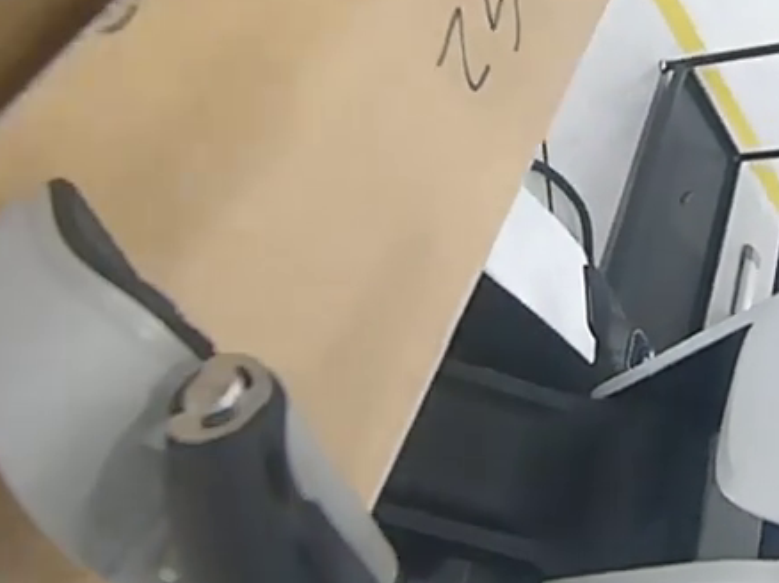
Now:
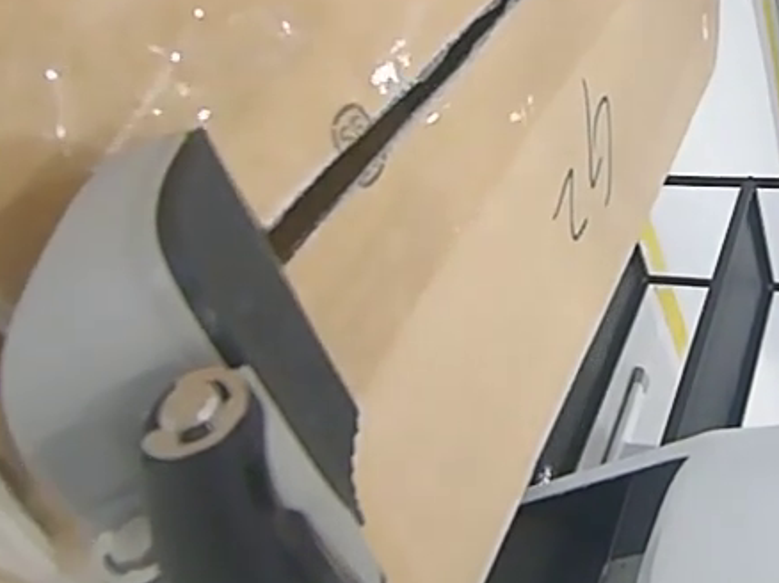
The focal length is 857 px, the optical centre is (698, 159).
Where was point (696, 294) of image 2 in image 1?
out of view
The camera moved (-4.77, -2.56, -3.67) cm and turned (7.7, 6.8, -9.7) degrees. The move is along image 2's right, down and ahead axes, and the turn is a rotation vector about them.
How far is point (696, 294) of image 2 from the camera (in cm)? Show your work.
In image 1: out of view, so can't triangulate
Depth ≈ 252.9 cm
